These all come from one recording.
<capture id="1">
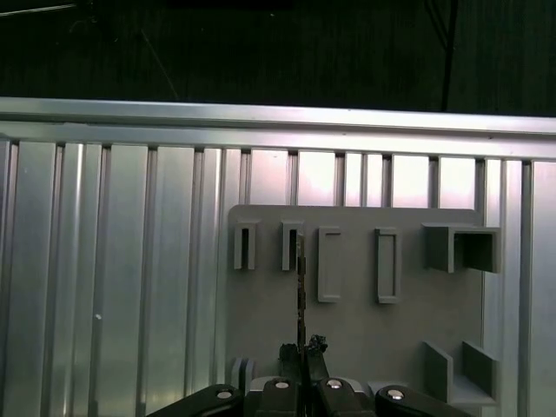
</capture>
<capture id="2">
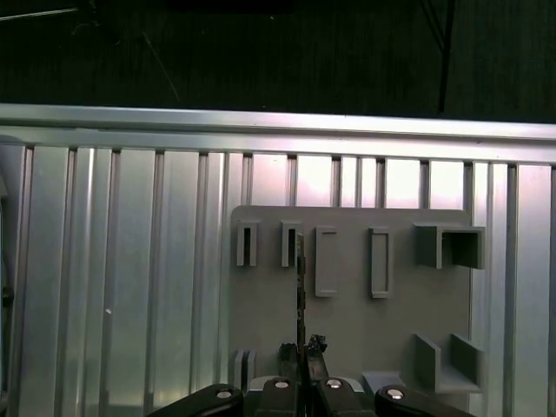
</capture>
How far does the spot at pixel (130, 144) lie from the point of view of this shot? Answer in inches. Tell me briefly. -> About 12.1 in from the camera.
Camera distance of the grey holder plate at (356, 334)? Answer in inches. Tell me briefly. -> Estimated at 11.6 in.
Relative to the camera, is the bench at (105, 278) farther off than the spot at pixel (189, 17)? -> no
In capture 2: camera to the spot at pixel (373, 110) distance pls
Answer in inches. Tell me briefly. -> About 43.7 in from the camera.
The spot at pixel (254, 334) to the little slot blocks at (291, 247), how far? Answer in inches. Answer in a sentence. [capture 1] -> I'd say 3.1 in.
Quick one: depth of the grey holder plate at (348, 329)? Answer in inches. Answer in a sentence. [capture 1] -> The camera is 10.9 in from the grey holder plate at (348, 329).
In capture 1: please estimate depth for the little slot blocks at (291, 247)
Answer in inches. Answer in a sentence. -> It's about 10.4 in away.
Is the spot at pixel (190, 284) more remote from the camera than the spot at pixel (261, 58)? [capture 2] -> no
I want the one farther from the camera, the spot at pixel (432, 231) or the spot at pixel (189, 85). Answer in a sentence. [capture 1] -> The spot at pixel (189, 85) is farther.
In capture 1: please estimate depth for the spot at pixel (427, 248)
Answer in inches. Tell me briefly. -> 10.8 in or so.
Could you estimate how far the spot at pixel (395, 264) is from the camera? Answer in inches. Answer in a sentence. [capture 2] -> The depth is 11.7 in.
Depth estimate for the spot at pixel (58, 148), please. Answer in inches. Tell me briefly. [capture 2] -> About 12.1 in from the camera.
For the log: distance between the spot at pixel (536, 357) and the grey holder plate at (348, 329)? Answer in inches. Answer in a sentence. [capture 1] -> They're about 6.3 in apart.
